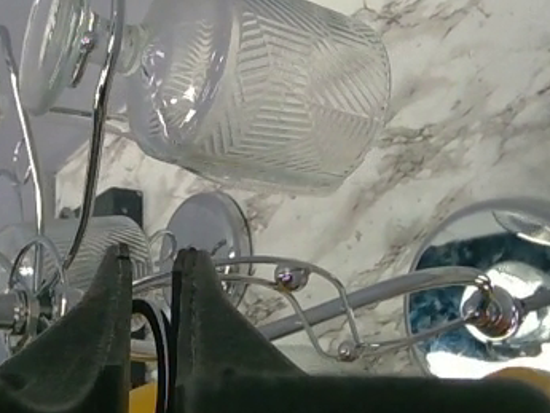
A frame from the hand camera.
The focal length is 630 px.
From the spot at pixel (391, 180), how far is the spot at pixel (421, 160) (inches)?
I'd say 1.3 inches.
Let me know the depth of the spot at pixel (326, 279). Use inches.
The camera is 21.8 inches from the spot at pixel (326, 279).
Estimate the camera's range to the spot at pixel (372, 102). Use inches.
I'd estimate 9.0 inches.
